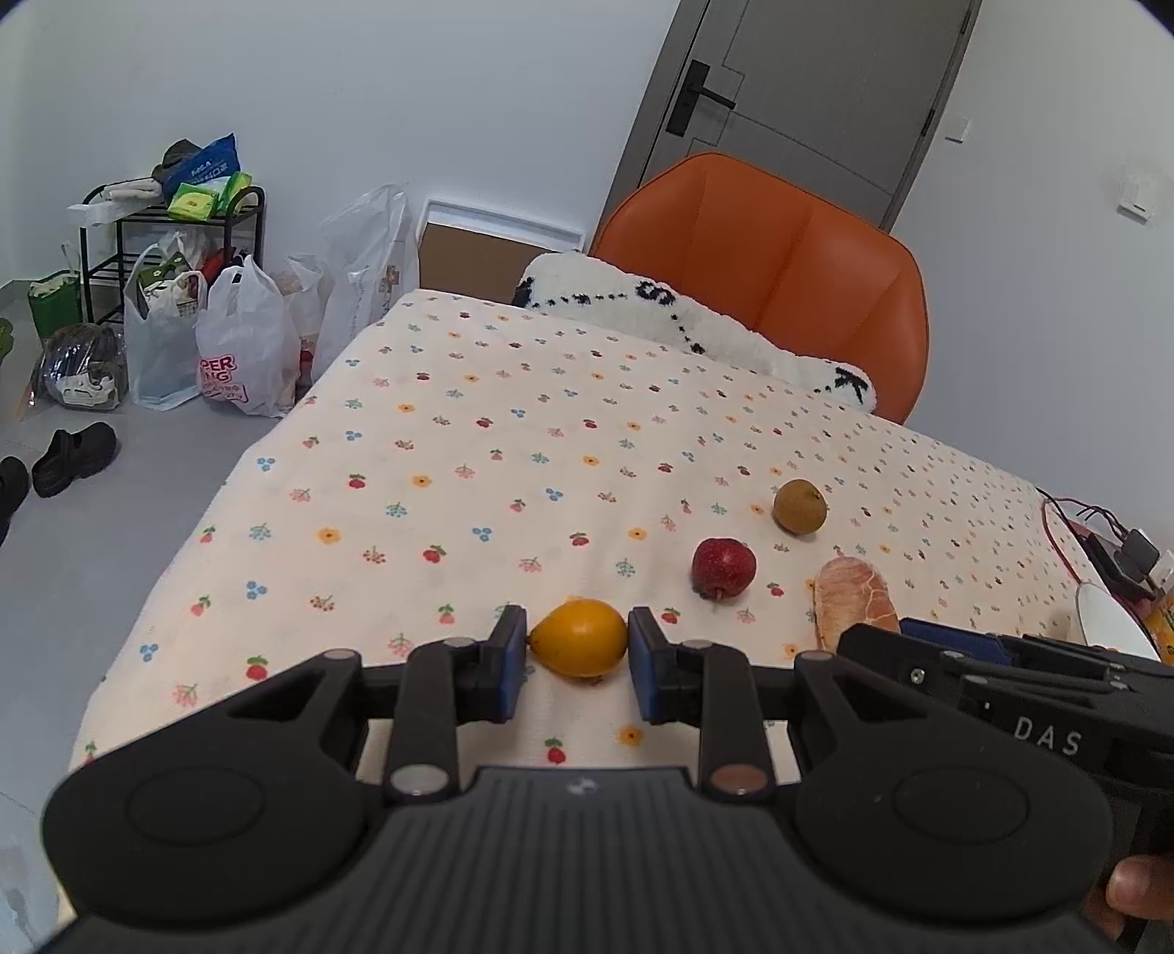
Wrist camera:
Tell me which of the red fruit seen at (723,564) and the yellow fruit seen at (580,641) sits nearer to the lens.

the yellow fruit

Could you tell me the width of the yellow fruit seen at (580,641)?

2.5 cm

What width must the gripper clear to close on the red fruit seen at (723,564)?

2.5 cm

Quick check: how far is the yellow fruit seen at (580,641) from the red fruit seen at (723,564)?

7.3 cm

